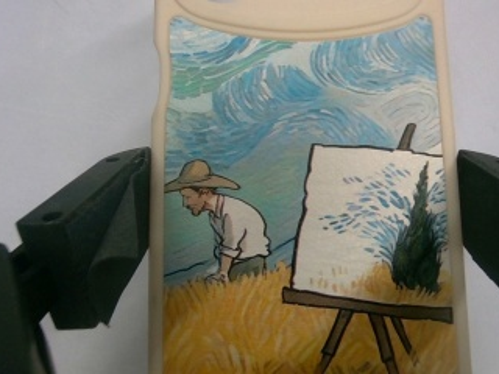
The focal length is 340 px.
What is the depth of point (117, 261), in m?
0.073
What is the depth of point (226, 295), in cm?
7.5
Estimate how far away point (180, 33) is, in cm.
8.4
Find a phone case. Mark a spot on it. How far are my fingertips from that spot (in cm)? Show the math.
Where the fingertips would meet: at (303, 172), depth ≈ 10.8 cm
Phone case: at (307, 250), depth ≈ 7.8 cm
Ahead = object depth − fingertip depth = 7.8 − 10.8 = -3.0 cm
Right of the fingertips ≈ 0.0 cm
Down from the fingertips ≈ 1.9 cm
Total distance = √(ahead² + right² + down²) = √((-3.0)² + 0.0² + 1.9²) = 3.6 cm
